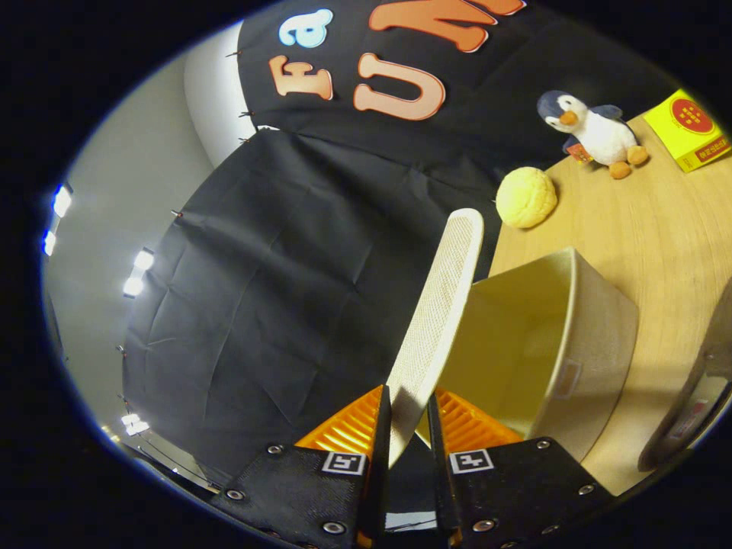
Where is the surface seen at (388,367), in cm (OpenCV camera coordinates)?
(7.5, 40.5, 88.4)

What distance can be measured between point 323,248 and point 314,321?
1.059ft

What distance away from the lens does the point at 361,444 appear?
8.3cm

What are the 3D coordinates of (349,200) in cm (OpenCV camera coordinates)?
(-7.7, -35.6, 101.0)

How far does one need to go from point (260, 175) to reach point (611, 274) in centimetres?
133.6

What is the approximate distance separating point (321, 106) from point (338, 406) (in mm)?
1368

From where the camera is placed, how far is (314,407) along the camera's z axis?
81.7 centimetres

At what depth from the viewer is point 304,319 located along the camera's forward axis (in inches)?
35.97

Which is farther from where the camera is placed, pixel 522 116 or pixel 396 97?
pixel 396 97

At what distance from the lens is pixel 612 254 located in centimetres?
25.0

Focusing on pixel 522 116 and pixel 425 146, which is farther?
pixel 425 146

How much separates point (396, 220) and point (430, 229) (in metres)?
0.147

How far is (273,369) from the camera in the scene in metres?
0.844

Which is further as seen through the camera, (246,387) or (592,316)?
(246,387)

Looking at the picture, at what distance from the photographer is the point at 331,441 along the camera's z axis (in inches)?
3.35

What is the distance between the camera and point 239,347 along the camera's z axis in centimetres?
85.4

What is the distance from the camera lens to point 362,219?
0.994m

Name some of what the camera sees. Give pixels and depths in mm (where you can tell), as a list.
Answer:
- yellow carton (690, 129)
- cream fabric storage box (588, 327): 144 mm
- yellow bun-shaped ball (525, 197): 459 mm
- wooden table (646, 221)
- plush penguin (595, 133)
- woven texture (439, 297)
